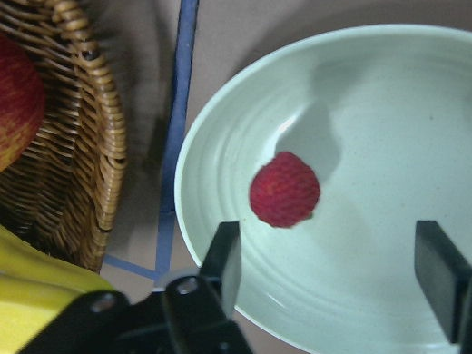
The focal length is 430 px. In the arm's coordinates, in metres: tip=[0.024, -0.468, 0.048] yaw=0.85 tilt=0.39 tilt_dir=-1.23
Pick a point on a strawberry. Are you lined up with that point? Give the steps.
Strawberry: pixel (285, 191)
Going straight down, the gripper lands at: (343, 171)
Error right in the picture ≈ -0.022 m
Error up in the picture ≈ 0.004 m
Picture right, in the arm's axes = (cos(yaw), sin(yaw)) = (cos(0.85), sin(0.85)) = (0.660, 0.751)
Picture up, in the arm's axes = (-sin(yaw), cos(yaw)) = (-0.751, 0.660)
Move = error right × picture right + error up × picture up = -0.022 × (0.660, 0.751) + 0.004 × (-0.751, 0.660) = (-0.018, -0.014) m
Target = tip + move = (0.024, -0.468) + (-0.018, -0.014) = (0.006, -0.482) m
Distance to move = √((-0.018)² + (-0.014)²) = 0.023 m
Lined up (within 0.02 m)? 0.023 ≥ 0.02, so no
